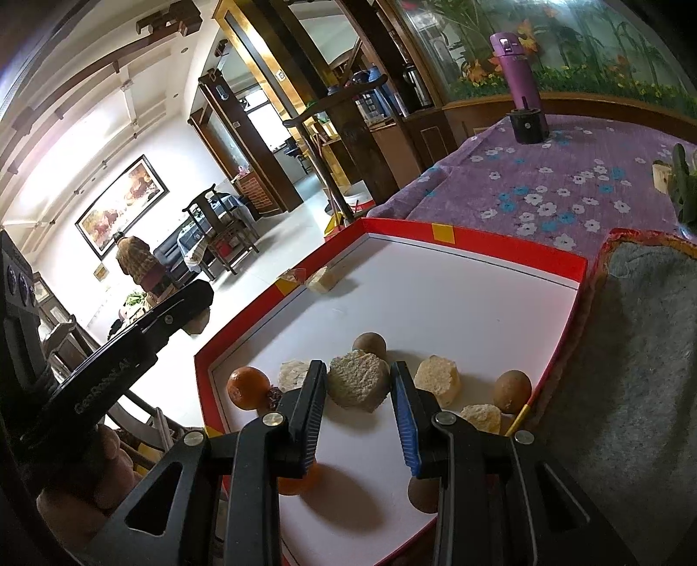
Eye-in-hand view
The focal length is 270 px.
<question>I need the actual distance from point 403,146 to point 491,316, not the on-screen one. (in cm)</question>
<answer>142.2 cm</answer>
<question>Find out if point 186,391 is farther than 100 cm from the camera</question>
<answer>yes</answer>
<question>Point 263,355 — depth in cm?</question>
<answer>24.2 cm</answer>
